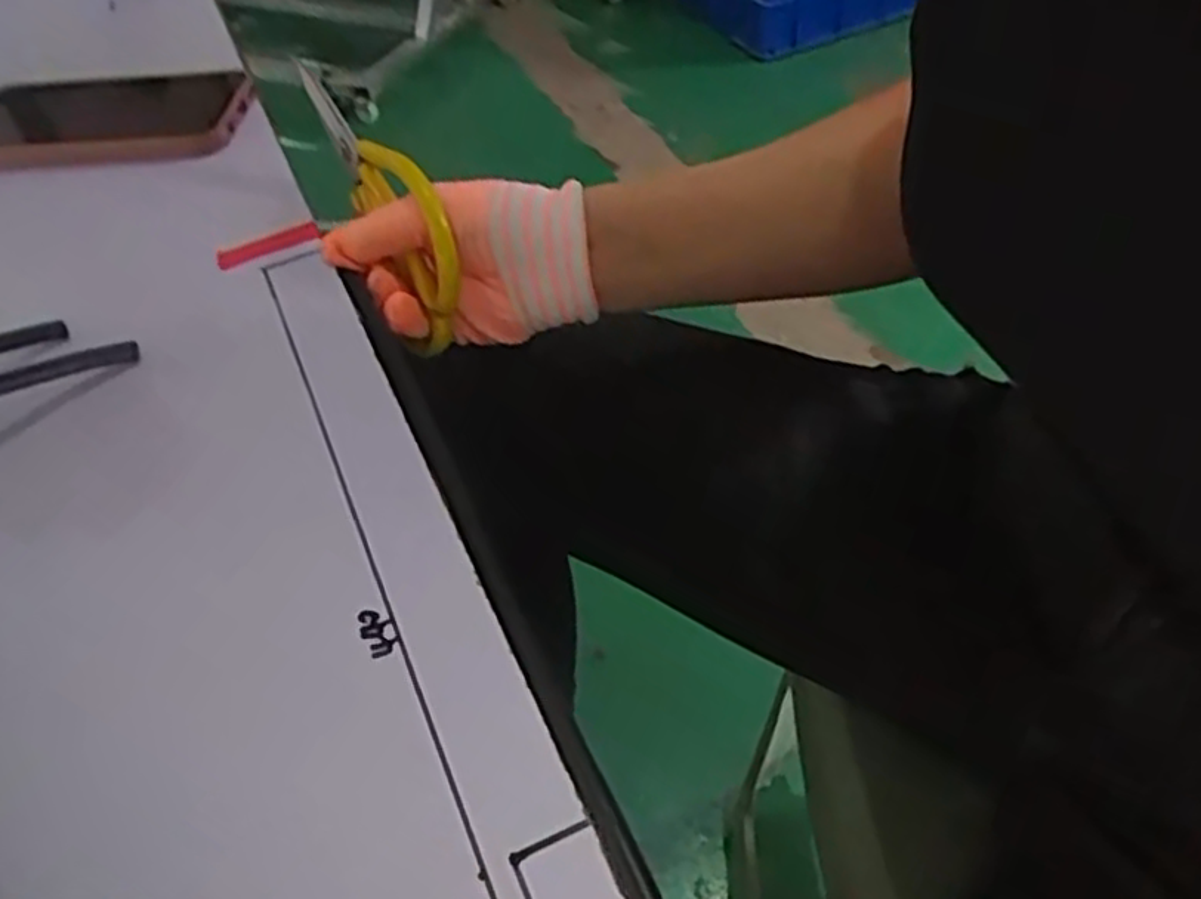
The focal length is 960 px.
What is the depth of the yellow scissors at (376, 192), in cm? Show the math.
Opposite edges: (298, 60), (422, 356)
Real size across the view ≈ 15.2 cm
Size in the image = √((422 − 298)² + (356 − 60)²) = 321 px
Depth = focal length × real size ÷ size in the image = 960 × 15.2 ÷ 321 = 45.5 cm
